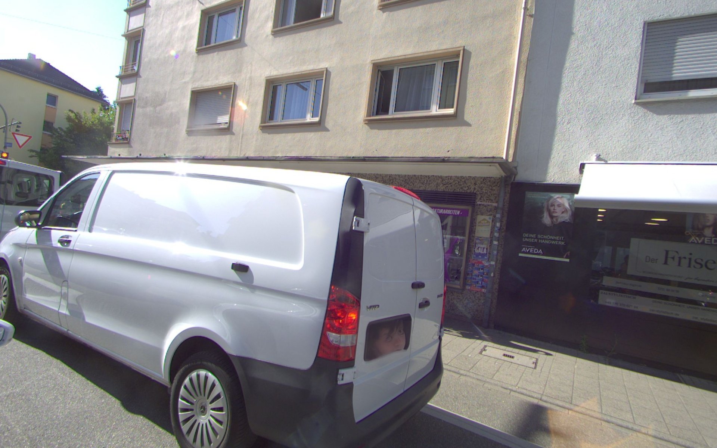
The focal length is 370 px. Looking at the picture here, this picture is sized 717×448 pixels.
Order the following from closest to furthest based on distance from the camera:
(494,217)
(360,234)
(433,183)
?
(360,234)
(494,217)
(433,183)

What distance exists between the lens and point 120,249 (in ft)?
9.37

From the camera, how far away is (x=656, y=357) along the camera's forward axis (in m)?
5.84

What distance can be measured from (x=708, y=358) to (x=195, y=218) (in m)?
7.31

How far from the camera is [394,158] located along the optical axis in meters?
8.59

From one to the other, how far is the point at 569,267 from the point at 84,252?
7022mm

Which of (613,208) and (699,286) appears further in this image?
(699,286)

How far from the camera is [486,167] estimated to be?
22.2 feet

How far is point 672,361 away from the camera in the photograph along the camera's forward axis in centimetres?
575

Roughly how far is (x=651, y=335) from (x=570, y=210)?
2269mm

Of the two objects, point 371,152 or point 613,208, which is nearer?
point 613,208

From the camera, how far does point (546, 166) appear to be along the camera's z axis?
693 centimetres

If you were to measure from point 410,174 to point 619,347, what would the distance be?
4.93m

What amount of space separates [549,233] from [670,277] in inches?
72.6

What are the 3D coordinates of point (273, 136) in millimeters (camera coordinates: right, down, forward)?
(-2528, -2716, 10705)

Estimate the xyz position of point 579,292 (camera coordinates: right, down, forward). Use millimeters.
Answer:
(3844, 984, 6464)

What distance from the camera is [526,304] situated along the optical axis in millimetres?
6892

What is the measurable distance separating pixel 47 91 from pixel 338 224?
50.7 meters

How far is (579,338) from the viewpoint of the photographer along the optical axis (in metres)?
6.40

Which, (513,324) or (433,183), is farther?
(433,183)

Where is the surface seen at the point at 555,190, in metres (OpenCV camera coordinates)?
(3.57, -0.76, 6.74)

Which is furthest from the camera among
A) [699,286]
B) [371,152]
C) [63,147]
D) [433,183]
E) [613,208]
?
[63,147]

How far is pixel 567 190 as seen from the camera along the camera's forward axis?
6.68m
